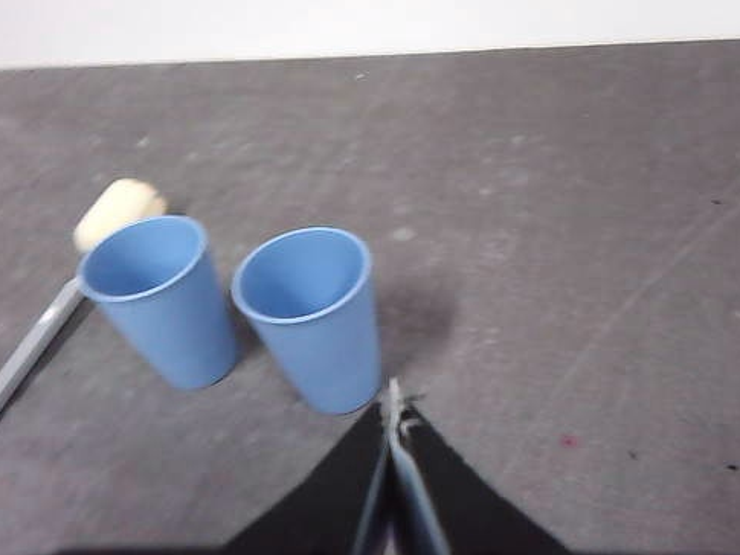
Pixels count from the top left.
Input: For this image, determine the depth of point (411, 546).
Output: The z-distance from the camera to point (411, 546) is 101 millimeters.
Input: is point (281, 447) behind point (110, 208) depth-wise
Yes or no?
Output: No.
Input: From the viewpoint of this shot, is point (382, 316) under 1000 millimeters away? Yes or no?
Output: Yes.
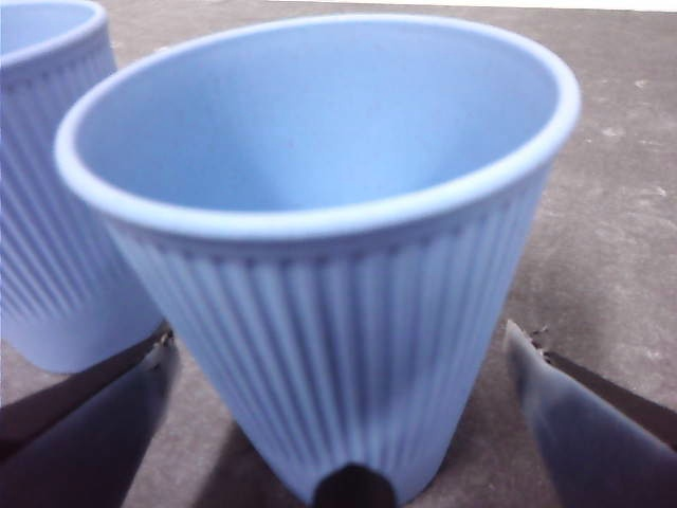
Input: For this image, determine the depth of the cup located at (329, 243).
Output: The z-distance from the camera to the cup located at (329, 243) is 55 millimeters.
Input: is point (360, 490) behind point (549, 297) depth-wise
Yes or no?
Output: No.
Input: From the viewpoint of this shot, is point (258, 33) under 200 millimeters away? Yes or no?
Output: Yes.
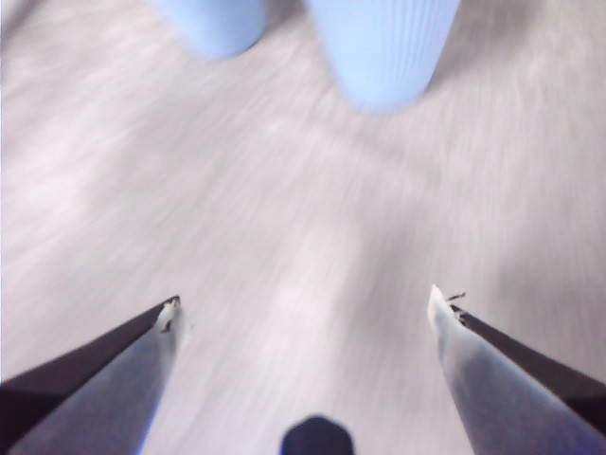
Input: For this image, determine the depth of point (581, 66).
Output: The z-distance from the camera to point (581, 66) is 235 millimeters.
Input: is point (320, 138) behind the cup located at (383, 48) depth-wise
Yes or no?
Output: Yes.
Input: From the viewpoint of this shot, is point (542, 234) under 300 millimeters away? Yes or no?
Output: Yes.
